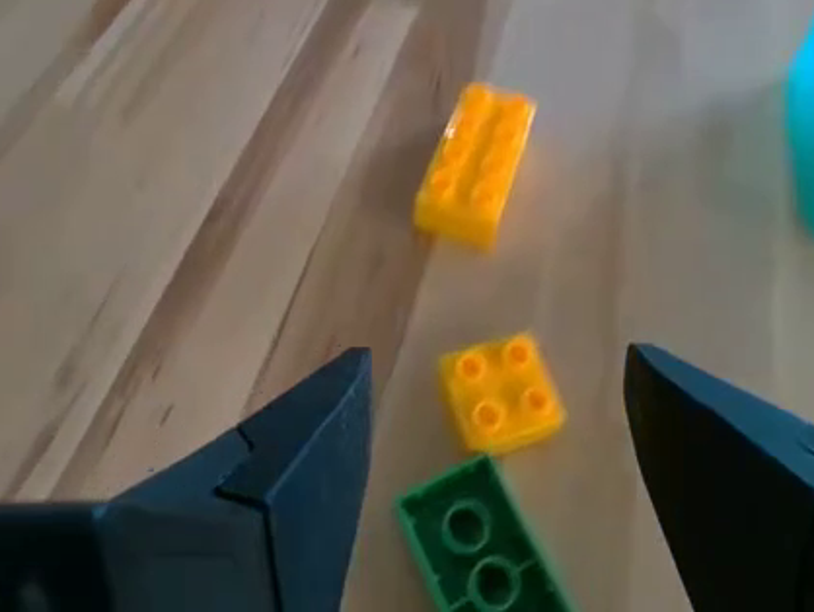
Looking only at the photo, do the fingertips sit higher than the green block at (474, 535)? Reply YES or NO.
YES.
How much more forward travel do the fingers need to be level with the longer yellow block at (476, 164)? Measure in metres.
0.147 m.
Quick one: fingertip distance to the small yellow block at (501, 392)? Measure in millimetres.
93 mm.
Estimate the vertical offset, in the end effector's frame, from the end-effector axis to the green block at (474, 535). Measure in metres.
Down by 0.078 m.
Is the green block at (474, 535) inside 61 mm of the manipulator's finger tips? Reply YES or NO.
NO.
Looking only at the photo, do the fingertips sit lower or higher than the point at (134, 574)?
Higher.
